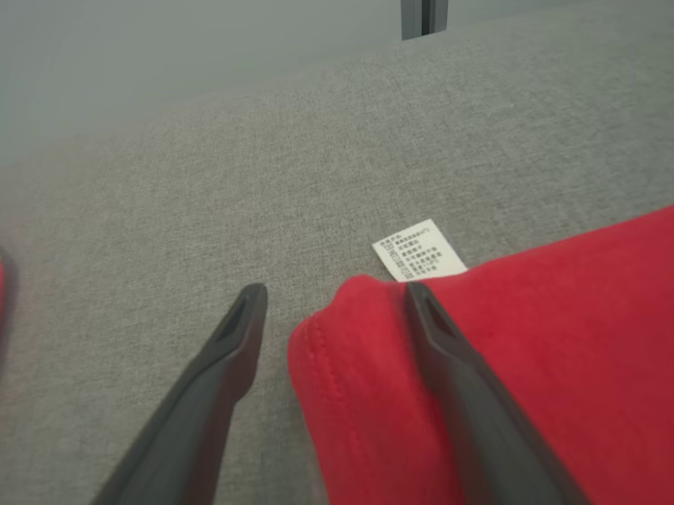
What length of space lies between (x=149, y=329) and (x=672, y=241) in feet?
0.605

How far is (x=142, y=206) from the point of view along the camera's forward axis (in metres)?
0.185

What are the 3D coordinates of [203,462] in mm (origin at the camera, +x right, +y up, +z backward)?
(-24, -38, -61)

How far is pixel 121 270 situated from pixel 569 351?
6.97 inches

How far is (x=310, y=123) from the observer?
20.3 cm

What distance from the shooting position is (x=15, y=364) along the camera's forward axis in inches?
5.44

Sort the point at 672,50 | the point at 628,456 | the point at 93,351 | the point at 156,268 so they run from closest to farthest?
the point at 628,456, the point at 93,351, the point at 156,268, the point at 672,50

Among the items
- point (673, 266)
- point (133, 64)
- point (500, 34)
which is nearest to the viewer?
point (673, 266)

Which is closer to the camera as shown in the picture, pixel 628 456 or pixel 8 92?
pixel 628 456

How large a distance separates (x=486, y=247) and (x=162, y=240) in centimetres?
14.2

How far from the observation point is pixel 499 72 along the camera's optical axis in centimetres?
19.9

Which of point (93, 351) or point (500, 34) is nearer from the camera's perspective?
point (93, 351)

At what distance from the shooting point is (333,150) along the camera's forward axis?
17.9 centimetres

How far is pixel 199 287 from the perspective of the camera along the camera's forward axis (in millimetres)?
140

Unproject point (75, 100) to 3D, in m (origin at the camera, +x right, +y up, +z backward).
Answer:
(-0.408, 0.237, -0.538)

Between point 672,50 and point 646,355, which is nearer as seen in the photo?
point 646,355

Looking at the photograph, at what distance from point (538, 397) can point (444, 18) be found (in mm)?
585

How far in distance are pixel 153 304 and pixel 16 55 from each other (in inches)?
23.11

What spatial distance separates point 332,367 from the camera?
9.6 centimetres

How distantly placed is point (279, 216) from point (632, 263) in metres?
0.130

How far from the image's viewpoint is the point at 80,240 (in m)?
0.179

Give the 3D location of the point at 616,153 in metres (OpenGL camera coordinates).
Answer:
(0.116, 0.042, -0.140)

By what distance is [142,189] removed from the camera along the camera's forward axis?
19.8 cm
